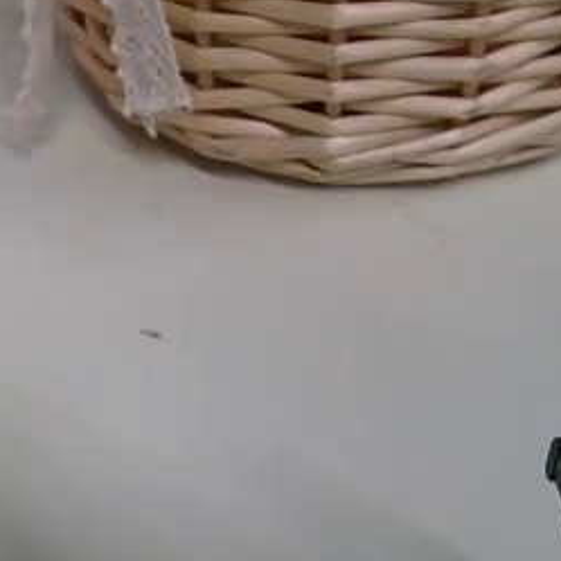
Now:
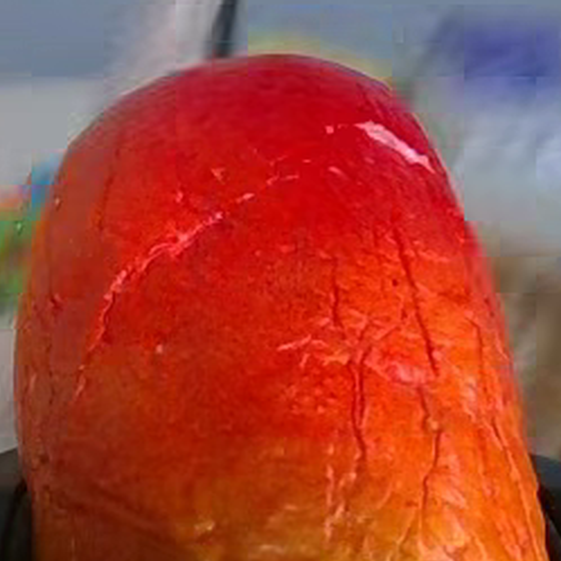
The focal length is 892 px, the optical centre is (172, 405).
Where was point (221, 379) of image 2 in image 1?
out of view
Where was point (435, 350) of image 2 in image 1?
out of view
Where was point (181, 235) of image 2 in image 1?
out of view
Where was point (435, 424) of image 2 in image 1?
out of view
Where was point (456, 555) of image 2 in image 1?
out of view
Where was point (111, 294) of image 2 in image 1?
out of view
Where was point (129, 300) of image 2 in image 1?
out of view
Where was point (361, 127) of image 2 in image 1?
moved
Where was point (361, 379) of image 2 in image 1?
out of view
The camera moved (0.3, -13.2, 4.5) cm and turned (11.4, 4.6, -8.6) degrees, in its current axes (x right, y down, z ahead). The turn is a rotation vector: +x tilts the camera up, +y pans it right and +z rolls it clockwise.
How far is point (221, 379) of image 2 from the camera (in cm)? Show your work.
Same point in image 1: out of view, so can't triangulate
Depth by eye ≈ 6.4 cm
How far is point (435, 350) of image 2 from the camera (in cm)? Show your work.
Same point in image 1: out of view, so can't triangulate
Depth by eye ≈ 6.7 cm
